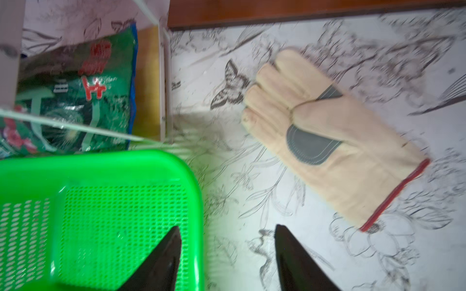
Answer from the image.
the cream work glove est. width (meters) ... 0.133
camera-to-cream work glove distance (meters) ... 0.235
